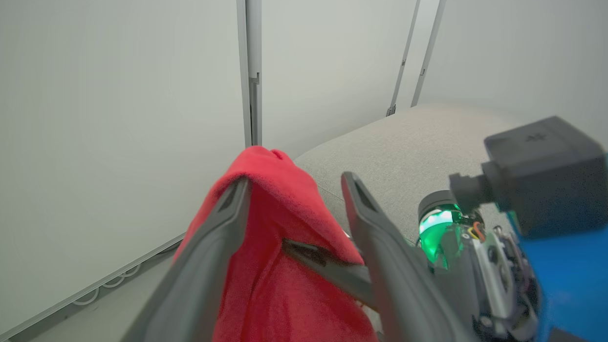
(1) Would you say point (98,46) sits under 990 mm away from the camera? True or false?
Solution: True.
(2) For point (562,264) and point (71,68), which is farther from the camera?
Solution: point (71,68)
(3) Where along the depth axis is point (552,85), counting from the camera in millimeters? Digits only.
Solution: 919
